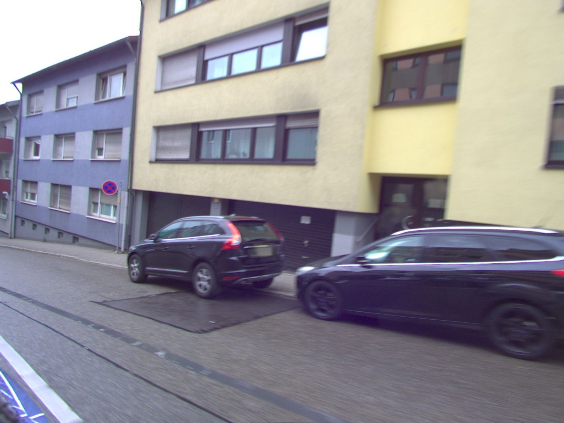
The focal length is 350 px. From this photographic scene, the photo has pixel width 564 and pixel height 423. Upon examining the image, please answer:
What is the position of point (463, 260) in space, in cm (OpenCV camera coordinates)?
(235, 62, 452)

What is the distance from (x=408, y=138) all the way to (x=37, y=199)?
75.5ft

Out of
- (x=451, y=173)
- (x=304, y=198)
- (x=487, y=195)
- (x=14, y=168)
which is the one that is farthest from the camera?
(x=14, y=168)

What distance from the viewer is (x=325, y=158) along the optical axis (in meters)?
9.12

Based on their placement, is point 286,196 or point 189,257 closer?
point 189,257

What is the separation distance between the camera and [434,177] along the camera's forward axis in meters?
8.72

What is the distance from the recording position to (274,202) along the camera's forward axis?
426 inches

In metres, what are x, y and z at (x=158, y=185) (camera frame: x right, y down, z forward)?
(-4.86, -1.00, 13.88)

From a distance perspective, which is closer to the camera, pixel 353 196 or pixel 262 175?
pixel 353 196

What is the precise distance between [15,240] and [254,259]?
74.0 feet

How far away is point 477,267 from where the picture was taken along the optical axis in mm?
4301

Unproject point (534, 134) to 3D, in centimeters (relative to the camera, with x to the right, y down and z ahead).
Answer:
(460, -136, 633)

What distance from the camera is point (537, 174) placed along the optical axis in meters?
6.30

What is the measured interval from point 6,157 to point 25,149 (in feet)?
10.8

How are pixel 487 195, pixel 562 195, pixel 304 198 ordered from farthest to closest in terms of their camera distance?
pixel 304 198, pixel 487 195, pixel 562 195

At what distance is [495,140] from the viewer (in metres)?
6.71

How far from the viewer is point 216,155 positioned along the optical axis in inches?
499

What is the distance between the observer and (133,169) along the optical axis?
15064 mm

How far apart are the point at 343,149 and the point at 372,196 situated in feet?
4.63

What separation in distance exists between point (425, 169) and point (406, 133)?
0.96 m

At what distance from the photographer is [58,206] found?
20.6 meters

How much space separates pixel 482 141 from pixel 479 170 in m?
0.56

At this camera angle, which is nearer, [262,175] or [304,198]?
[304,198]
